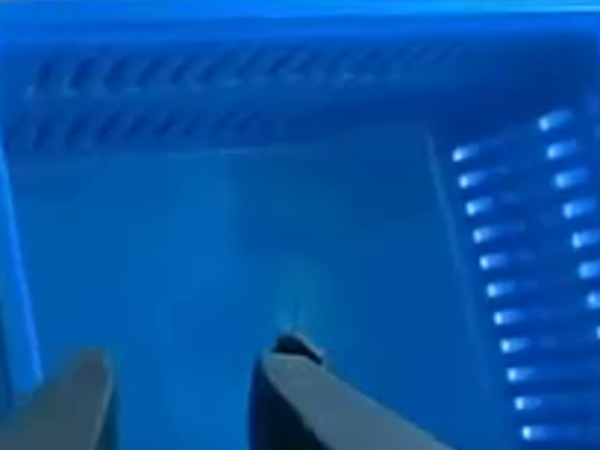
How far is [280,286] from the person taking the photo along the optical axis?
290mm

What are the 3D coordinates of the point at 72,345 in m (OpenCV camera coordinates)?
(-0.062, 0.033, 0.255)

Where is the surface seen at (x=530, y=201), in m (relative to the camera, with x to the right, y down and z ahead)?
(0.070, -0.008, 0.325)

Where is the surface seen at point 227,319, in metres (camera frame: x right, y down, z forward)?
(-0.022, 0.027, 0.278)

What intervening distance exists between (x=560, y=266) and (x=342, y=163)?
0.243 ft

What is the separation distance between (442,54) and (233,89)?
2.53 inches

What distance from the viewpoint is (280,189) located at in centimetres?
29.9

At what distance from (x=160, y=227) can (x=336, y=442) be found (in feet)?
0.650

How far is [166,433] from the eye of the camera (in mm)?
262

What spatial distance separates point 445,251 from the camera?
13.06 inches

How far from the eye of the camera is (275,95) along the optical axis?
0.919 feet

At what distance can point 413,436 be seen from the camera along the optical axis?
0.085 meters

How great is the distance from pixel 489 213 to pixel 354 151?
0.165ft

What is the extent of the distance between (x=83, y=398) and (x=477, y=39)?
225 mm

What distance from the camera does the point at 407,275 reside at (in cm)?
31.9

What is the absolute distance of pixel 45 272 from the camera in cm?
25.5

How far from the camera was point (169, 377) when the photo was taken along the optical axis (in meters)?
0.265

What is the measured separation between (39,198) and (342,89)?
96 mm
